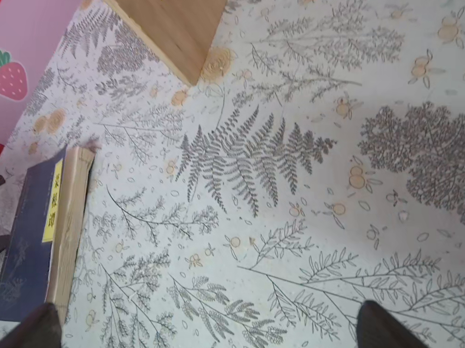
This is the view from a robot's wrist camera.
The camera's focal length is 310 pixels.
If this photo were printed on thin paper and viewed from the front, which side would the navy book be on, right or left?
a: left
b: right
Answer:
a
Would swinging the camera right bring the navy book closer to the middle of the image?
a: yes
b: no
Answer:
b
